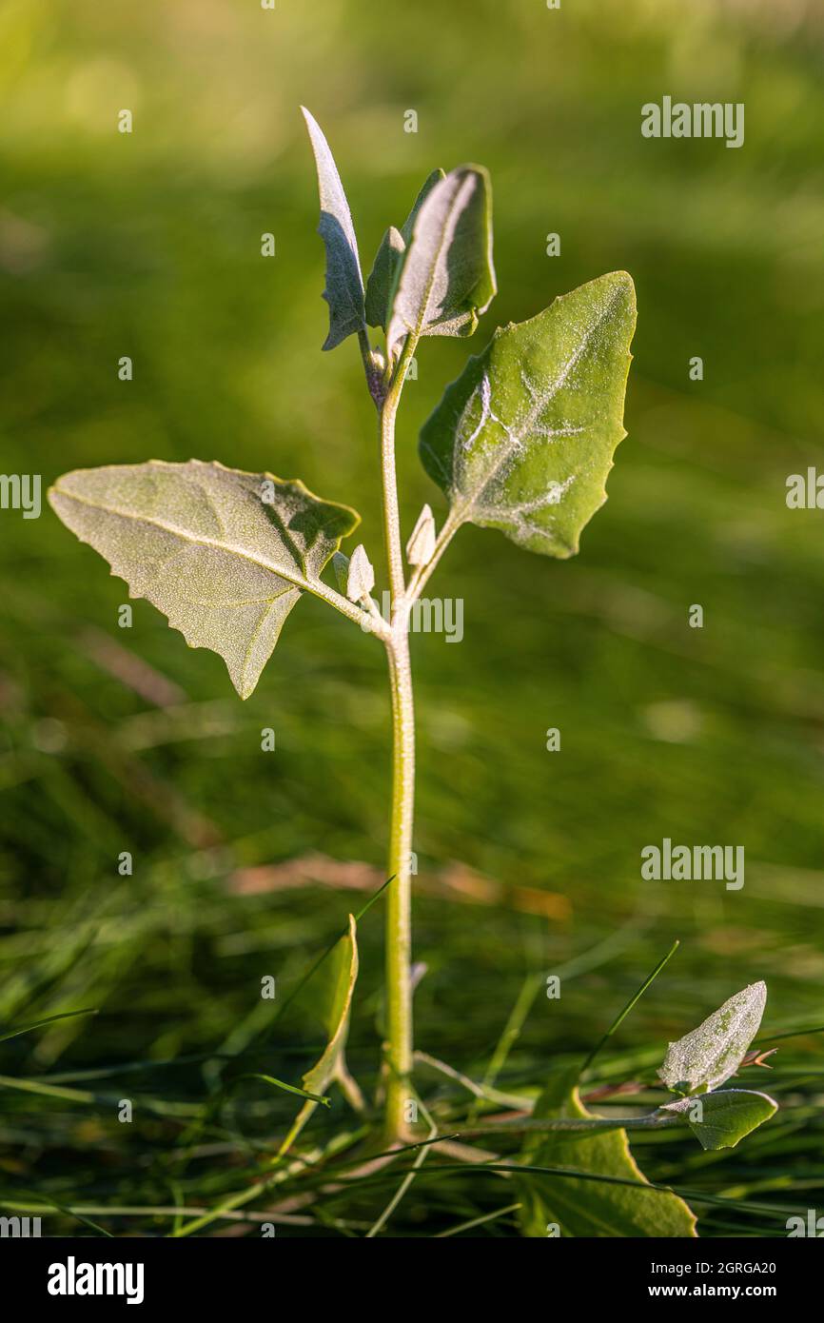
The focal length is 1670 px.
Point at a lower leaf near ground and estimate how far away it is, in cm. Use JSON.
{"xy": [590, 1194], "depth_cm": 26.1}
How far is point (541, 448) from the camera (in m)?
0.25
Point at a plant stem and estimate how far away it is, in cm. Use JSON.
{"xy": [401, 779], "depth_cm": 25.1}
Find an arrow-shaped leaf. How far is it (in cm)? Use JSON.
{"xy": [207, 546], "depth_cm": 23.7}
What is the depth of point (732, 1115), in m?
0.24
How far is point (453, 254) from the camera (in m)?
0.22
